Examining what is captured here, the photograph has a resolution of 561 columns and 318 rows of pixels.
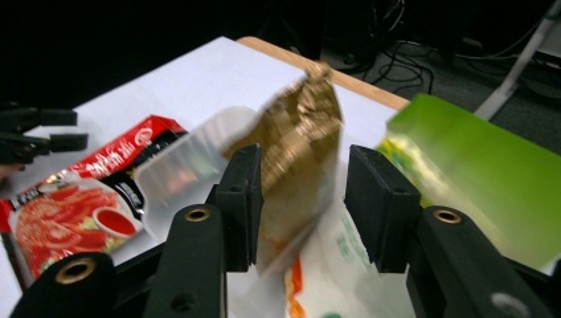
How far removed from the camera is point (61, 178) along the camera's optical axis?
1.084 ft

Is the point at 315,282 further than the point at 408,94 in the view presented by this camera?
No

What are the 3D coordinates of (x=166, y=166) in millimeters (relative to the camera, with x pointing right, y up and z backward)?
(-105, -6, -266)

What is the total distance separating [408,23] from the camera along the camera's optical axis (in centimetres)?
166.9

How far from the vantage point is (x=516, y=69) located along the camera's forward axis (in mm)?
1271

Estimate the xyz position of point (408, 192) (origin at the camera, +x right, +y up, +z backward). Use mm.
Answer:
(33, -8, -74)

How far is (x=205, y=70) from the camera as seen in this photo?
51.7cm

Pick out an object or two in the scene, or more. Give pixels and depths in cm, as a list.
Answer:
- packet (301,133): 15.2 cm

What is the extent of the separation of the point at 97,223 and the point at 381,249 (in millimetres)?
293

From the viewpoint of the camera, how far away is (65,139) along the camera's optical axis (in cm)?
35.0

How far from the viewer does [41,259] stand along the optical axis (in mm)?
257

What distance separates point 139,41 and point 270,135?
1091 millimetres

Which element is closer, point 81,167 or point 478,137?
point 478,137

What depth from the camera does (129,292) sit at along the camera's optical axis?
0.064 meters

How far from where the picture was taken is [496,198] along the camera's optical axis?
11.1 centimetres

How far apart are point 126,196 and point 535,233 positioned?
329 millimetres

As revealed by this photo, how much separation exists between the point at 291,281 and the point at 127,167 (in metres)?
0.251
